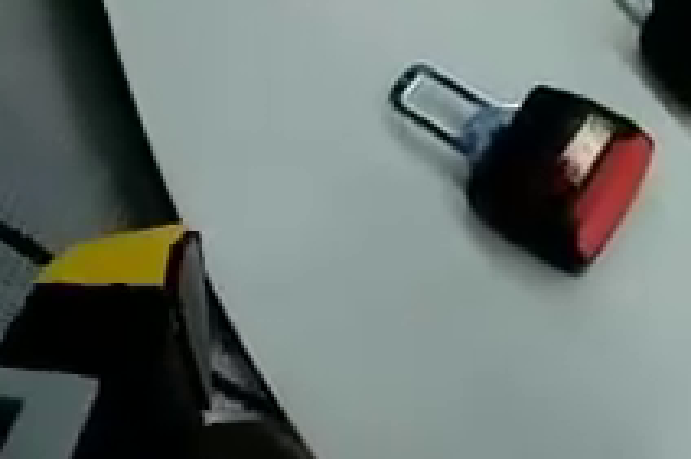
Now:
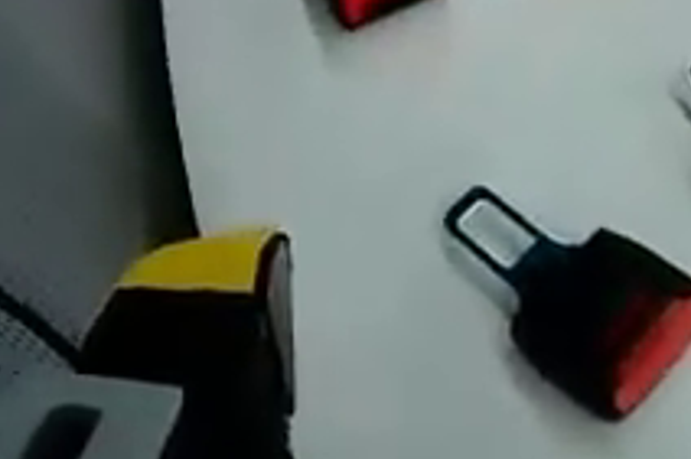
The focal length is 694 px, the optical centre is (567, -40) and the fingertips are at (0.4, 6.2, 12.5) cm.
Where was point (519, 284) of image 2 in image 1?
[468, 151]
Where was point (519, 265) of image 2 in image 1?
[466, 132]
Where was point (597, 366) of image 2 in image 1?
[553, 213]
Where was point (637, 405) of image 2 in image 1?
[596, 255]
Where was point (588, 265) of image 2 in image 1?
[532, 118]
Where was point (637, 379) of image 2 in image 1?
[593, 230]
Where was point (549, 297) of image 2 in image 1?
[497, 160]
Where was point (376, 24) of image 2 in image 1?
out of view
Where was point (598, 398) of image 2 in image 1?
[558, 252]
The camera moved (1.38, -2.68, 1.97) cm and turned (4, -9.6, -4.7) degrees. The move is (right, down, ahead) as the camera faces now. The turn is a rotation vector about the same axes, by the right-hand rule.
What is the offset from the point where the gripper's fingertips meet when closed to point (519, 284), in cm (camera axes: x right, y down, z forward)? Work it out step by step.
Same point in image 1: (468, 151)
Lens distortion: too large to triangulate
Depth by eye ≈ 20.9 cm
Right of the camera ≈ -1.6 cm
Down from the camera ≈ 10.7 cm
From the fingertips = (right, down, depth) - fingertips = (-1.6, 10.7, 20.9) - (0.4, 6.2, 12.5) = (-2.0, 4.5, 8.4) cm
If I closed now, would that point be between the fingertips? no
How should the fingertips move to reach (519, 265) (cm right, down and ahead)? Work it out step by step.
Same point in image 1: (466, 132)
Lens distortion: too large to triangulate
Depth by eye ≈ 21.6 cm
Right of the camera ≈ -1.6 cm
Down from the camera ≈ 10.2 cm
From the fingertips = (right, down, depth) - fingertips = (-1.6, 10.2, 21.6) - (0.4, 6.2, 12.5) = (-2.0, 4.0, 9.1) cm
If I closed now, would that point be between the fingertips? no
